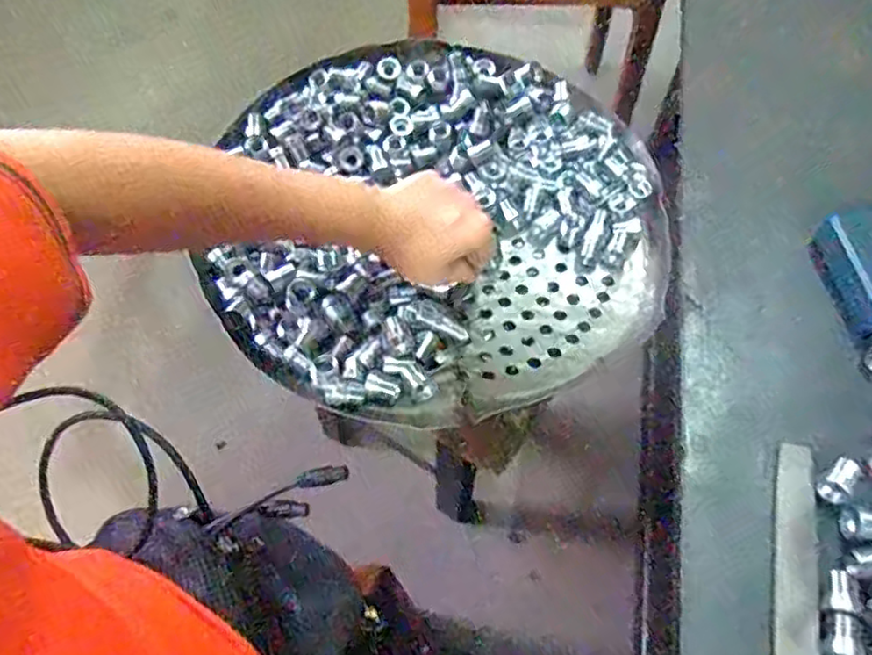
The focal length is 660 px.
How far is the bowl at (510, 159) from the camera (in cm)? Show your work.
Edge pixels: (190, 256), (669, 256)
Real size: about 40.1 cm
Size in the image = 669 - 190 = 479 px
Depth = focal length * real size / size in the image = 660 * 40.1 / 479 = 55.3 cm
